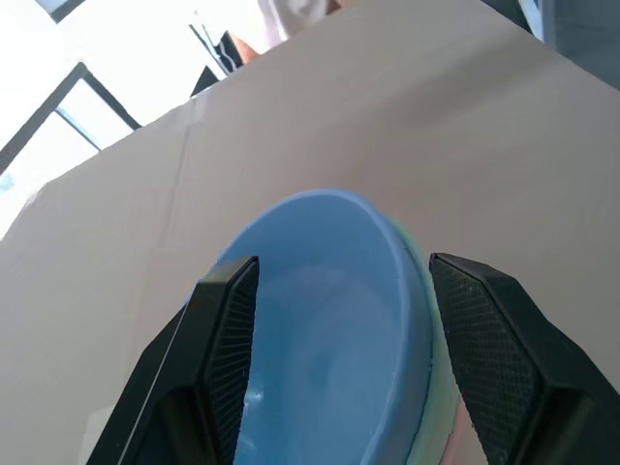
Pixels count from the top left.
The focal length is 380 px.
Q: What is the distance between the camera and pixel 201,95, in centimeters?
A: Pixel 201,95 sits about 62.2 centimeters away.
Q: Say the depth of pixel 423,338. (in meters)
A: Depth: 0.109 meters.
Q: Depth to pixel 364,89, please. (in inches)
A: Roughly 15.3 inches.
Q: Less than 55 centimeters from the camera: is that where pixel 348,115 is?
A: Yes.
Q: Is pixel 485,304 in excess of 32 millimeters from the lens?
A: Yes.
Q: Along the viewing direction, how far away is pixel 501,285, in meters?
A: It's 0.074 meters away.
